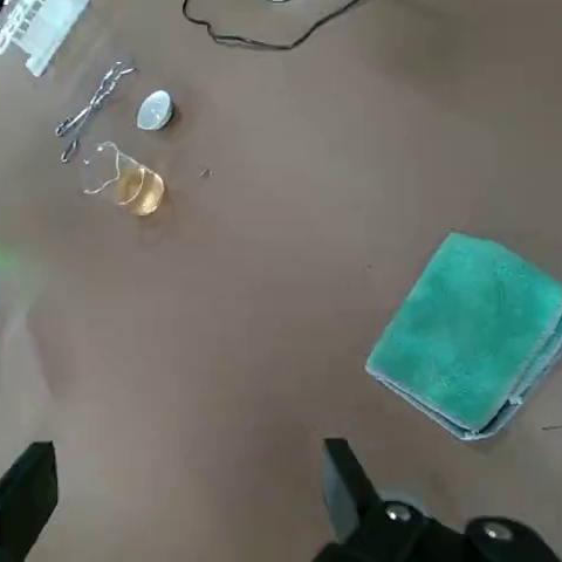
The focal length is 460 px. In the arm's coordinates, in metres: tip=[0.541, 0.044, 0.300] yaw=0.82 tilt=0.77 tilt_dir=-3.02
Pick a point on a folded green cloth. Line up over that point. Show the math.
Folded green cloth: pixel (474, 331)
Spot straight below the gripper: (423, 442)
Error right in the image ≈ 0.057 m
Error up in the image ≈ 0.084 m
Image right, in the arm's axes = (cos(yaw), sin(yaw)) = (cos(0.82), sin(0.82)) = (0.682, 0.731)
Image up, in the arm's axes = (-sin(yaw), cos(yaw)) = (-0.731, 0.682)
Move = error right × image right + error up × image up = 0.057 × (0.682, 0.731) + 0.084 × (-0.731, 0.682) = (-0.023, 0.099) m
Target = tip + move = (0.541, 0.044) + (-0.023, 0.099) = (0.518, 0.143) m
Distance to move = √((-0.023)² + 0.099²) = 0.102 m
Already lined up (within 0.02 m)? 0.102 ≥ 0.02, so no
